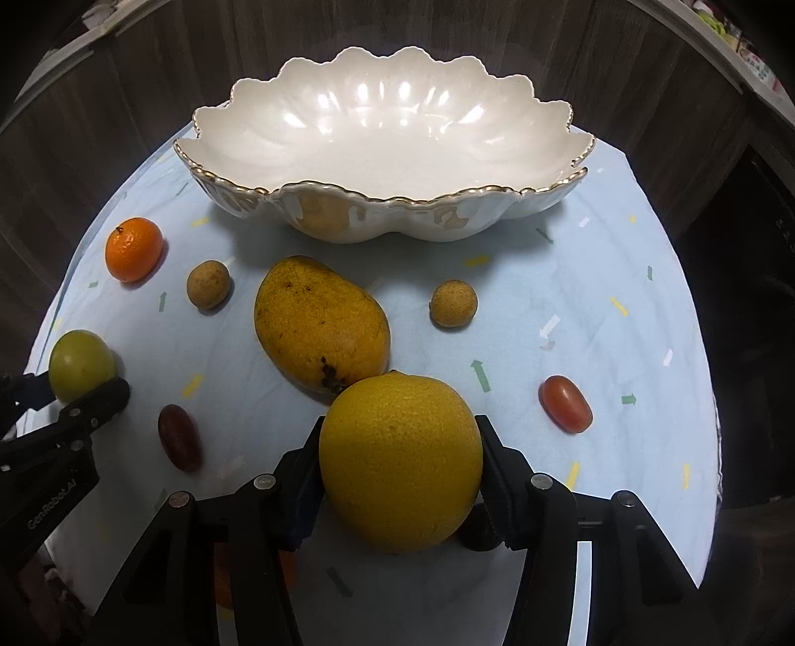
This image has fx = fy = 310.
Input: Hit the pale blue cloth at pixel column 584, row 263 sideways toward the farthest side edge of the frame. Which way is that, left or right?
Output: left
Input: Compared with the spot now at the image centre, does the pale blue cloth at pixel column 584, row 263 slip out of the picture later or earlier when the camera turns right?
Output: later
